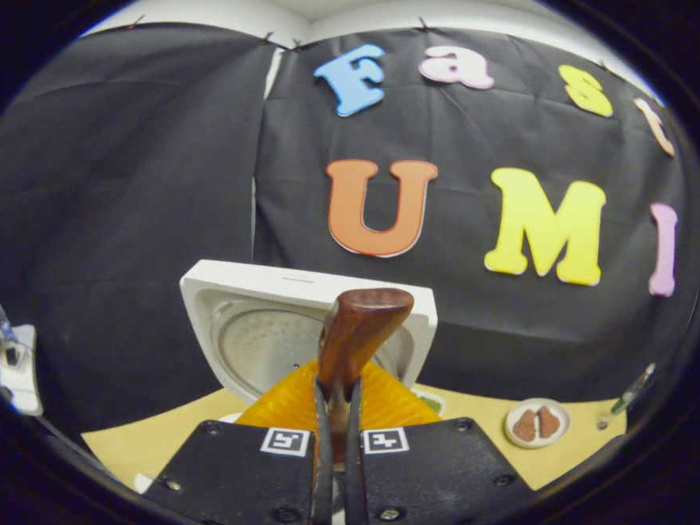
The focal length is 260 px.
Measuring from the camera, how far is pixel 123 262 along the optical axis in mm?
525

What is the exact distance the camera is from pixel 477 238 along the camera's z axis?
59.0 centimetres

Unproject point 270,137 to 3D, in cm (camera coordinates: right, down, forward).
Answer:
(-24.5, -45.0, 68.7)

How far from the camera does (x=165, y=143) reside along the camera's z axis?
1.809 feet

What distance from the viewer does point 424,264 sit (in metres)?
0.65

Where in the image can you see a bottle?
(633, 389)

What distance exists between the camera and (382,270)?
0.69 metres

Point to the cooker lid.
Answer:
(268, 336)

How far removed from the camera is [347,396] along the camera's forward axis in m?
0.11

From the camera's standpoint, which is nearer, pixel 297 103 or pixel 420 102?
pixel 420 102

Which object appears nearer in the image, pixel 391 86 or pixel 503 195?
pixel 503 195

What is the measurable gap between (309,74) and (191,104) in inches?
16.55

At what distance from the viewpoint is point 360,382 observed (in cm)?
10.9

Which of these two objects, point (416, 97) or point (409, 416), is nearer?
point (409, 416)

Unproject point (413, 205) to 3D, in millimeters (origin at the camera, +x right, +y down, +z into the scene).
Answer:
(170, -169, 643)

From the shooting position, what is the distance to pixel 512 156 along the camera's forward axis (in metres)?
0.53

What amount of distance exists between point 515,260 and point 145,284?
1058 millimetres

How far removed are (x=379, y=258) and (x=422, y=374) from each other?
40.2 centimetres

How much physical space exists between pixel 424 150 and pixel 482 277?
412mm
